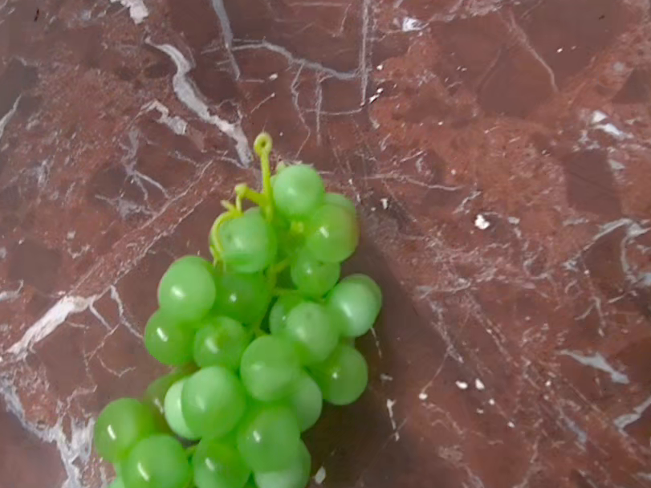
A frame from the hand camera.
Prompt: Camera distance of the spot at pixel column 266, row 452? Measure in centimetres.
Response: 15.5 centimetres.

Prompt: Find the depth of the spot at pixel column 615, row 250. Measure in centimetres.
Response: 21.5 centimetres.

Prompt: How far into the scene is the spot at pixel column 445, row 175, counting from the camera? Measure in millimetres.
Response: 245 millimetres.

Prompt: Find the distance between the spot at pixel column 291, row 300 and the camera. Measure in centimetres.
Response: 18.7 centimetres.

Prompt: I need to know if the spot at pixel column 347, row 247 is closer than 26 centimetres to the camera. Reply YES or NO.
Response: YES.

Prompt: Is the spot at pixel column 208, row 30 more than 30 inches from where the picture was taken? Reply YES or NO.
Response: NO.

